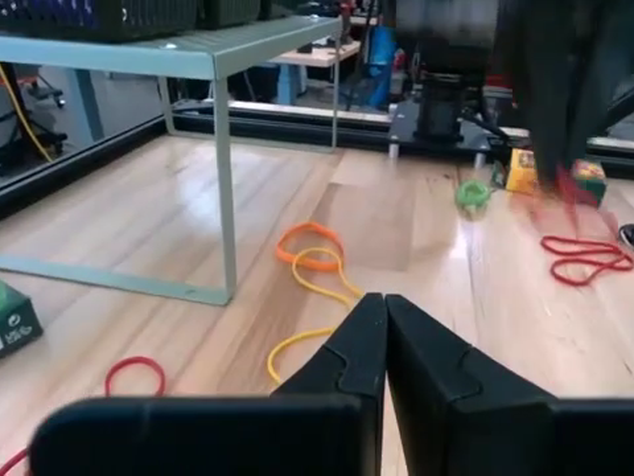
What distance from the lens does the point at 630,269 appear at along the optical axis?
324 mm

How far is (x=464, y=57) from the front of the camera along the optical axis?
1.517 ft

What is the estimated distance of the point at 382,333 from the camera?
3.18 inches

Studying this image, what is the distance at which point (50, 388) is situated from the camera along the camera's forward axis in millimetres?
225

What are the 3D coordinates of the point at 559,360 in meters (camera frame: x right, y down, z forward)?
(0.144, 0.073, 0.242)

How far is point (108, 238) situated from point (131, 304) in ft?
0.31

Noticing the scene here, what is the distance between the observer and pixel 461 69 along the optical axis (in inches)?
18.83

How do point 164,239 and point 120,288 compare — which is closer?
point 120,288

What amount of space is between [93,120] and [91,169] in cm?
234.8

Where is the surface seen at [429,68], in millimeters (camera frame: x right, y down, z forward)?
(131, -196, 486)

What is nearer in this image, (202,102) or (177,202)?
(177,202)

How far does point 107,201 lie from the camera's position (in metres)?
0.41

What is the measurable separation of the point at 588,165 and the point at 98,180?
52.1 centimetres

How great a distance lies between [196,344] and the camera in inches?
9.94

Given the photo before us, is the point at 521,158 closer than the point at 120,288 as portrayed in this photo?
No

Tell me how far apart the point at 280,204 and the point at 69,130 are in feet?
9.59

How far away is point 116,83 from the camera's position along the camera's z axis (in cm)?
357.3
